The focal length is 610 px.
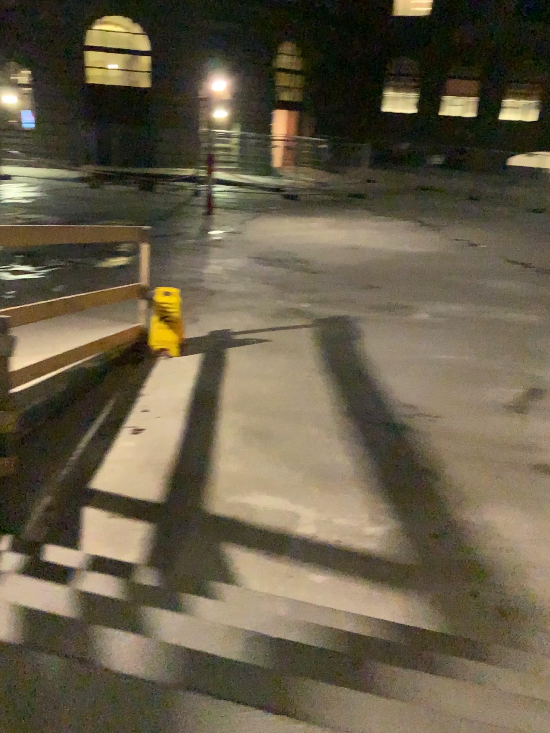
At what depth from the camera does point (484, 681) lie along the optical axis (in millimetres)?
2074

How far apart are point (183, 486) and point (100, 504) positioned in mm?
527

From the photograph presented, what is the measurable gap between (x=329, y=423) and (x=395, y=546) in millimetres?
1453

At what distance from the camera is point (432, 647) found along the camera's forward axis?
95.7 inches

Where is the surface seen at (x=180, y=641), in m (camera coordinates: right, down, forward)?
(-0.31, 0.93, 1.99)

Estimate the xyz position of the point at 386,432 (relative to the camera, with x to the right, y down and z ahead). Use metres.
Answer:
(0.87, 0.57, 4.68)

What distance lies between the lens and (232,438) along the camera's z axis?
4480mm

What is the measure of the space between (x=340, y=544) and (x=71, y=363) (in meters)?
2.58

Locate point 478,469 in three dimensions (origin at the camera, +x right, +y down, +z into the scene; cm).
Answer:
(143, 78, 425)

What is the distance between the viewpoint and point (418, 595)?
3.06 m

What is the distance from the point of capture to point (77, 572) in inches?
102

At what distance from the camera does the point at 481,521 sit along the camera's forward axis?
3.71 meters

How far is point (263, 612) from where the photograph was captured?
8.26ft

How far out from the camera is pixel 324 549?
3.38 meters

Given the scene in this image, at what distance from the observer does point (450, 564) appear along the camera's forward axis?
3.32 meters

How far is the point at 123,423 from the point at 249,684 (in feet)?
9.90

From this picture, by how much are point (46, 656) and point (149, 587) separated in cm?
87

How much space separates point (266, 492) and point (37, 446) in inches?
63.0
